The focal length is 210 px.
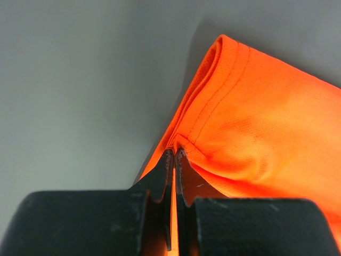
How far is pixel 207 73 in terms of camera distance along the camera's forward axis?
0.120 meters

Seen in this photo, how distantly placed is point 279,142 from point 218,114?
0.050m

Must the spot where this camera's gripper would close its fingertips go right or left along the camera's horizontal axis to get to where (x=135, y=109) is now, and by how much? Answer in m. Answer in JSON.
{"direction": "left", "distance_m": 0.026}

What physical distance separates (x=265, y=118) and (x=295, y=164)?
1.96 inches

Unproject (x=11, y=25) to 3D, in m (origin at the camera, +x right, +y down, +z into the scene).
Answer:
(-0.091, -0.058, 0.116)

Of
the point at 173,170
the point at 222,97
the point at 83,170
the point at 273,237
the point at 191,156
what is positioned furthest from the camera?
the point at 83,170

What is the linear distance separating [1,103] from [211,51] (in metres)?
0.142

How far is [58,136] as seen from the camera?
15.3cm

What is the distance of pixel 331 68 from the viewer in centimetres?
12.5

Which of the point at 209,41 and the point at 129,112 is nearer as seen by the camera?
the point at 209,41

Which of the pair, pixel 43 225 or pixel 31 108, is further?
pixel 31 108

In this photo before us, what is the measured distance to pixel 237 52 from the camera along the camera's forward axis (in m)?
0.112

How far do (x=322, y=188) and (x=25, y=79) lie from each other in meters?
0.231

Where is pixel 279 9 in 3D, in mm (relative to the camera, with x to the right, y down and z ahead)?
(57, -64, 110)

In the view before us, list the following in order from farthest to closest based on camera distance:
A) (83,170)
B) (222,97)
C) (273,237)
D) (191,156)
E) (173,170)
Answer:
(83,170), (191,156), (222,97), (173,170), (273,237)

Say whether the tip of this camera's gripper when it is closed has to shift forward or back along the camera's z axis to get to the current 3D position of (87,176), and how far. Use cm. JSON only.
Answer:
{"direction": "forward", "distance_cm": 2.2}

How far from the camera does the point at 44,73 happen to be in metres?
0.129

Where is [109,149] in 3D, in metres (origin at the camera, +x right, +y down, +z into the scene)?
(-0.048, 0.016, 0.157)

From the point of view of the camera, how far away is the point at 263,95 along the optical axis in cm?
12.6

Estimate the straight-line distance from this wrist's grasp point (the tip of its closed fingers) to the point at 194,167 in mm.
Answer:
17

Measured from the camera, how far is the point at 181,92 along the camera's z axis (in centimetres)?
13.4

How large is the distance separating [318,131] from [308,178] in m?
0.041

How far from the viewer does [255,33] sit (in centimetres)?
11.6

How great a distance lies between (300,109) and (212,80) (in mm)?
62

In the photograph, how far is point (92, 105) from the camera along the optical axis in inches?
5.50

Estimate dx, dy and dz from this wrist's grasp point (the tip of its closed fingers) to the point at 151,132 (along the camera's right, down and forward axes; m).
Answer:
(-0.016, -0.016, 0.000)
